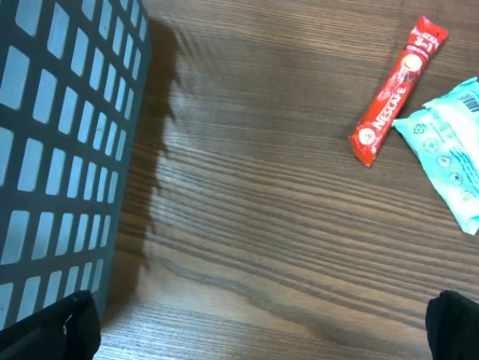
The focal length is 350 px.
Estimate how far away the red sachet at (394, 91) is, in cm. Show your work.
True size ≈ 14.9 cm
Edge pixels: (356, 156), (434, 25)
Size in pixels = sqrt((434 - 356)^2 + (156 - 25)^2) = 152 px
Depth = focal length * true size / size in pixels = 350 * 14.9 / 152 = 34.3 cm
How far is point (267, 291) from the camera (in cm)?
32.4
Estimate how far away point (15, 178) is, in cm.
16.5
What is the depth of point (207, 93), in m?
0.35
